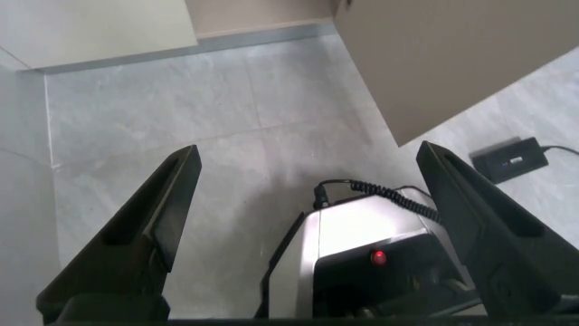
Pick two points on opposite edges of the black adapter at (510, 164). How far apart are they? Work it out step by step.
True span ≈ 9.6 cm
Edges: (504, 146), (515, 176)
Span in the image = √((515 − 504)² + (176 − 146)²) = 32 px
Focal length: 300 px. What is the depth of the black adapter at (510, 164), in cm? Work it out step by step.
Depth = focal length × true span / span in the image = 300 × 9.6 / 32 = 90.0 cm
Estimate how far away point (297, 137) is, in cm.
86.5
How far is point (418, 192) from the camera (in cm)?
60.0
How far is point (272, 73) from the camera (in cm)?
91.1
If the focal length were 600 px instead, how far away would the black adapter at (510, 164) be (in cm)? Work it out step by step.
Depth = focal length × true span / span in the image = 600 × 9.6 / 32 = 180.0 cm
